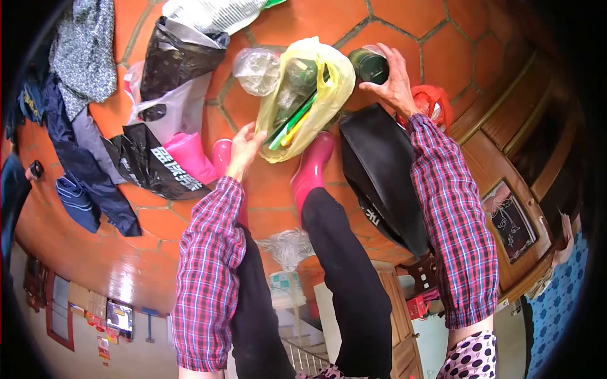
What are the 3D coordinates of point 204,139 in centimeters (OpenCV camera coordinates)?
(-23.8, -14.4, 45.5)

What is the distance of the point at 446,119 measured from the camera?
0.440 meters

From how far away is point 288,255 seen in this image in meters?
0.909

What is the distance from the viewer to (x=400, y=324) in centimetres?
117.1

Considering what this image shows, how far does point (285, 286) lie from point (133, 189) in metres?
1.064

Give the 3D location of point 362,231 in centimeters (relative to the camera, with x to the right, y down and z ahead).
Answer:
(38.0, 21.1, 106.1)

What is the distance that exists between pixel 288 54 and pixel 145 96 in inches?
13.71

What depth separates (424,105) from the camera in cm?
42.3

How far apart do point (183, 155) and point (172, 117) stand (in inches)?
3.69

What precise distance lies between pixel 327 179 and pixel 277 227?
32.1 cm

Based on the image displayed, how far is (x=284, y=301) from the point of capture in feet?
3.944

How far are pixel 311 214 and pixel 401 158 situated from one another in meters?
0.246

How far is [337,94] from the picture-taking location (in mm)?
304

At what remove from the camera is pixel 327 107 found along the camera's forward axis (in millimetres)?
323

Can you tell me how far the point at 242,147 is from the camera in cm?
35.9

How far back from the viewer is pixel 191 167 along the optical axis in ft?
1.335

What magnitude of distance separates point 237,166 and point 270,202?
0.358 m

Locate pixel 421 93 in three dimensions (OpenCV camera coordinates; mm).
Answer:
(354, -287, 412)
